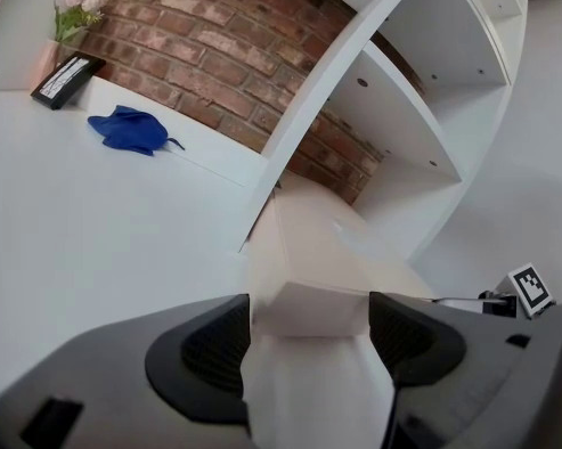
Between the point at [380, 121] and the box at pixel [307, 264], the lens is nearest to the box at pixel [307, 264].
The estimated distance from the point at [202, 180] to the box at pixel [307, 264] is twenty-nine centimetres.
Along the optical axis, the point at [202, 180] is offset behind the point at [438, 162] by twelve centimetres.
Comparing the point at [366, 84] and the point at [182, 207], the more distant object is the point at [182, 207].
